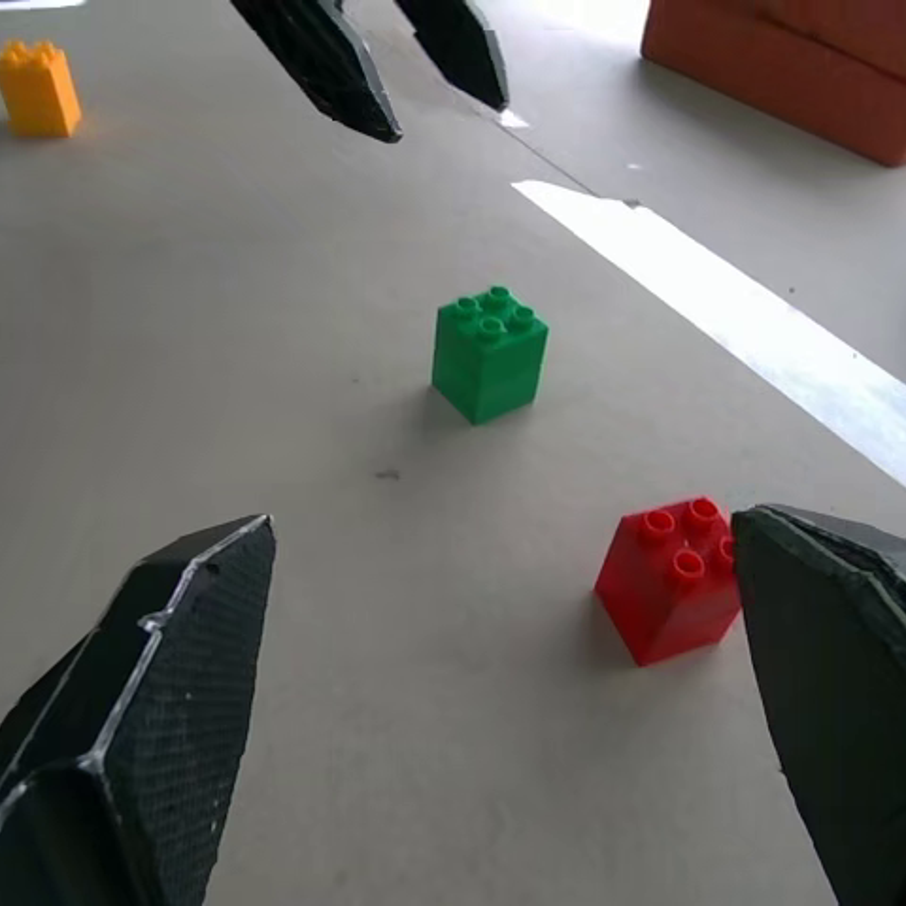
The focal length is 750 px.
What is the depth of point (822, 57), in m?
0.495
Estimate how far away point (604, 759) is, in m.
0.190
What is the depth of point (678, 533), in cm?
20.7
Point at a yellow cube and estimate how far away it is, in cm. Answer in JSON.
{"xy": [31, 76], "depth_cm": 39.3}
